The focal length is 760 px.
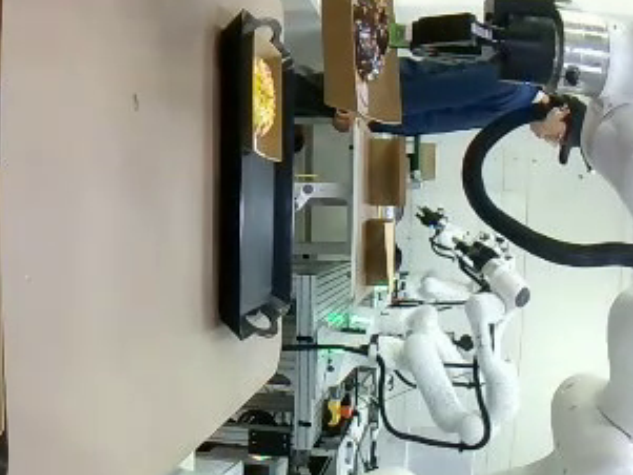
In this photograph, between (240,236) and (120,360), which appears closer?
(120,360)

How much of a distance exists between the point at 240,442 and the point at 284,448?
17.2 cm

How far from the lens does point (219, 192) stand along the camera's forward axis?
86.3cm

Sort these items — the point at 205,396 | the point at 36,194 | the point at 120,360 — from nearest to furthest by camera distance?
the point at 36,194, the point at 120,360, the point at 205,396

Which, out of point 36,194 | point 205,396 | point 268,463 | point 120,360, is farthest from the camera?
point 268,463

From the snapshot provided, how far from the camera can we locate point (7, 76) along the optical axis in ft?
1.415

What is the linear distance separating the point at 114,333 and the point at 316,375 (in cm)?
203.0

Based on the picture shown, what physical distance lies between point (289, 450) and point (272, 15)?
1.869 metres

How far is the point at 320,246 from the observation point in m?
2.990

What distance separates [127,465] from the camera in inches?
24.09

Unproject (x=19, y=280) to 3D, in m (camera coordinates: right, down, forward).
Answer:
(-0.184, 0.024, 0.448)

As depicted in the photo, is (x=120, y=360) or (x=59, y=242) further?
(x=120, y=360)

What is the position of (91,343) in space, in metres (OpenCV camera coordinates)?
(-0.168, 0.078, 0.550)

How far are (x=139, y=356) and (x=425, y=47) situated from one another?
1.263ft

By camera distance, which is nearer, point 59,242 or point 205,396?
point 59,242

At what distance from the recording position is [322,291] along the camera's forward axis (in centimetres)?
295.4

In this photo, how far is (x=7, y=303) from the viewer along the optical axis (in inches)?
17.08

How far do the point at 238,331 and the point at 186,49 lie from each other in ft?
1.068

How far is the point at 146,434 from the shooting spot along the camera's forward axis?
0.654m

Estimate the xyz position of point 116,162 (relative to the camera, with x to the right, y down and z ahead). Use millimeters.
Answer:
(-157, -62, 591)

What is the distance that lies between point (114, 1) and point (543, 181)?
4.374 metres

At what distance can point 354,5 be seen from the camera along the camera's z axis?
61.1cm

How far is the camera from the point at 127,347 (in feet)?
2.013
